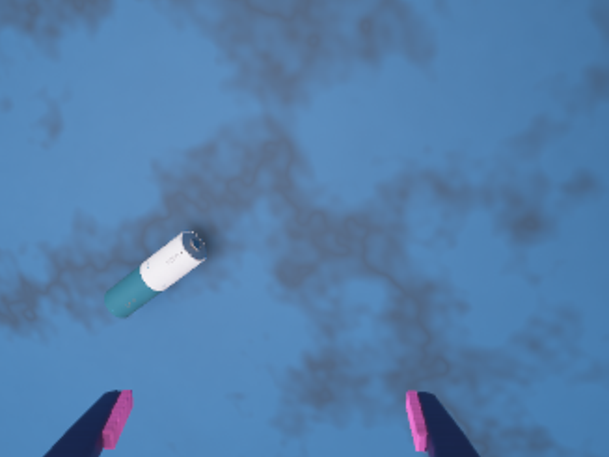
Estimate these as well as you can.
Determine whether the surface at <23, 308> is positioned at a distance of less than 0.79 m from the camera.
yes
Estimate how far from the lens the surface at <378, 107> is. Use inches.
9.9 in
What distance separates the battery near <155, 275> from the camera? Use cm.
28.7 cm
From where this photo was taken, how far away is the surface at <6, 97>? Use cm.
29.7 cm
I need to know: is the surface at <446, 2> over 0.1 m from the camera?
yes
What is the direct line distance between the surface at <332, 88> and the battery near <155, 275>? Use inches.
4.1 in
